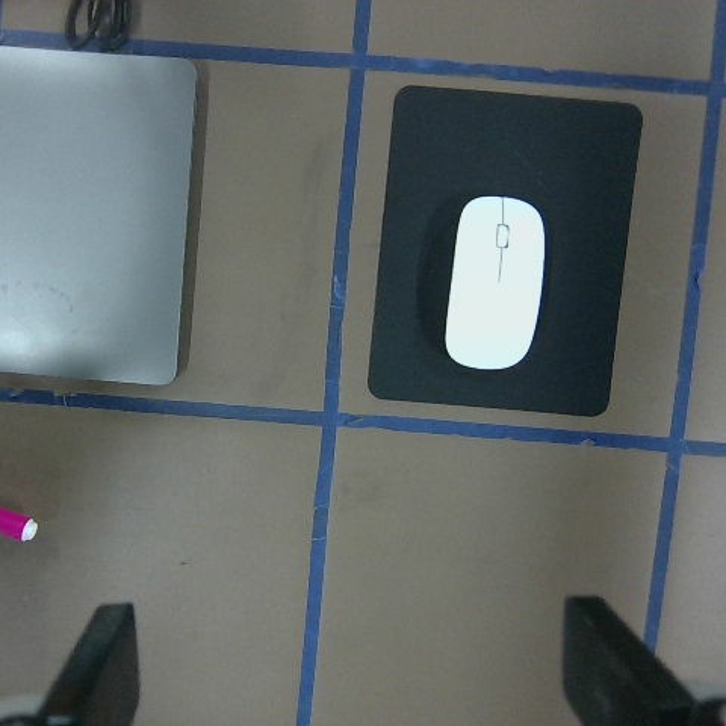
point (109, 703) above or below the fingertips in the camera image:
below
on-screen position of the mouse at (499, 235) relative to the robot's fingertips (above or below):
above
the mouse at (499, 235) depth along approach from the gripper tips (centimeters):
30.5
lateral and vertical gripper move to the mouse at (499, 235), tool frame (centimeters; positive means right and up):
(+11.9, +10.7)
